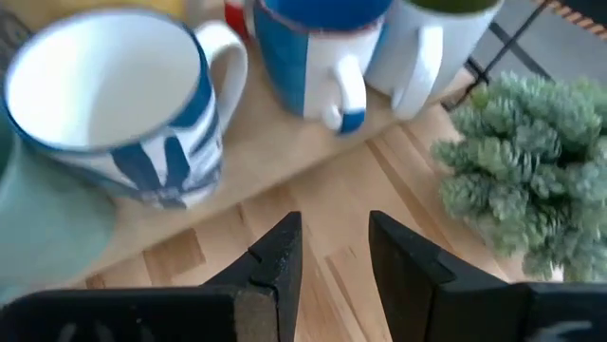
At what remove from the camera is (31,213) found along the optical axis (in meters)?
0.136

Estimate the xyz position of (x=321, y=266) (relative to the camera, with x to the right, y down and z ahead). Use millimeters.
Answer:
(10, 78, 258)

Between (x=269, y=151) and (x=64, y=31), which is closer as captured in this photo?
(x=64, y=31)

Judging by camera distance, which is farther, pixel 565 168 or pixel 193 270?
pixel 193 270

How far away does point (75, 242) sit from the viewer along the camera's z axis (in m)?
0.174

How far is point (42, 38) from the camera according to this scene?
5.55 inches

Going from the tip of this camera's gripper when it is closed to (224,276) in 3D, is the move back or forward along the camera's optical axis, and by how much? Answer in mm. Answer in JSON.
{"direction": "back", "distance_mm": 47}

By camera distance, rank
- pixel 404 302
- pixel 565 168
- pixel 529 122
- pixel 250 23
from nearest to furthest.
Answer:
pixel 404 302
pixel 565 168
pixel 529 122
pixel 250 23

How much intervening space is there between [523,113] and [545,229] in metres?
0.074

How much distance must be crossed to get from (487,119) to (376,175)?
0.369 feet

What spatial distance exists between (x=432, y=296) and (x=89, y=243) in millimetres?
203

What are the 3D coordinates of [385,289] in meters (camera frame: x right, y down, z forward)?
(0.022, 0.033, 0.088)

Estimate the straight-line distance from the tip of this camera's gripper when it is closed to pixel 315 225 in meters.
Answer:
0.164

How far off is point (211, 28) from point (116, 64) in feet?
0.170

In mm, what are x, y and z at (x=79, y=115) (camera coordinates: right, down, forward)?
(-114, -28, 152)

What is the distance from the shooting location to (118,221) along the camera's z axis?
0.704ft

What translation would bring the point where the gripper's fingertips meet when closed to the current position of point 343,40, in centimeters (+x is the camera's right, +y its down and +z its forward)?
(0.8, -9.0, 5.7)

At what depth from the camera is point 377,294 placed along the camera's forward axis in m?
0.252

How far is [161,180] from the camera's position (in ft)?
0.543

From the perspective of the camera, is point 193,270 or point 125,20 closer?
point 125,20

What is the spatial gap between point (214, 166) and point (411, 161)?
0.624ft

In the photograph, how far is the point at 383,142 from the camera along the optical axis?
310mm

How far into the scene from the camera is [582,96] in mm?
184

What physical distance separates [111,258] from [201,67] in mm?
150

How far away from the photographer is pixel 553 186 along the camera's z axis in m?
0.171

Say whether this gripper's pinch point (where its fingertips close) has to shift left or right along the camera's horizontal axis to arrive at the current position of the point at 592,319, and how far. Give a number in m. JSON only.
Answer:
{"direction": "right", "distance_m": 0.023}

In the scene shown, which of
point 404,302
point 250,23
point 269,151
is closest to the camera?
point 404,302
